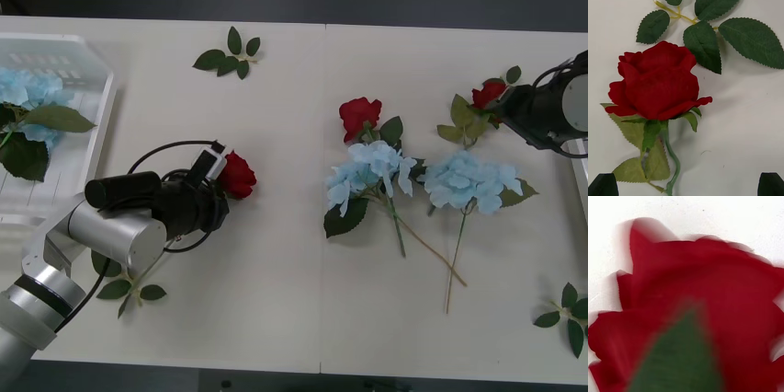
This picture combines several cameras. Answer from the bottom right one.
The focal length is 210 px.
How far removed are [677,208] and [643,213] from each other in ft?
0.077

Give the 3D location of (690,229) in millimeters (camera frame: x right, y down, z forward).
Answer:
(3, -42, 148)

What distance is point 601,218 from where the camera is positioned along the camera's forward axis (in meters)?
0.148

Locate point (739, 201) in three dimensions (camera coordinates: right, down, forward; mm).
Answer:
(37, -64, 160)

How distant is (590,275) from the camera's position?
13.2 centimetres

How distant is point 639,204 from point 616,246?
37 millimetres

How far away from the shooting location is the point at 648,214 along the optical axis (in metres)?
0.152

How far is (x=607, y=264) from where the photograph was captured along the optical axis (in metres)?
0.135

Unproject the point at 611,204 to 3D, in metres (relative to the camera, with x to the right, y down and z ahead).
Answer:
(-0.052, -0.062, 0.153)

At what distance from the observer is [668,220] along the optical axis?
5.91 inches

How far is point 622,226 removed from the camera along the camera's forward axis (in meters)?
0.147

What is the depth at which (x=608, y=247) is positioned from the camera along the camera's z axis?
0.459 feet

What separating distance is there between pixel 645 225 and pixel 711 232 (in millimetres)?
44

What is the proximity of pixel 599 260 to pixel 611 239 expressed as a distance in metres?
0.017

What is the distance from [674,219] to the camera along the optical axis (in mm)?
151

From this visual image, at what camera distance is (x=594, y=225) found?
146 mm

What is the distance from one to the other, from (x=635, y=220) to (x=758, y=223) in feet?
0.271

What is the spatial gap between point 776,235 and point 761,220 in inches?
0.56
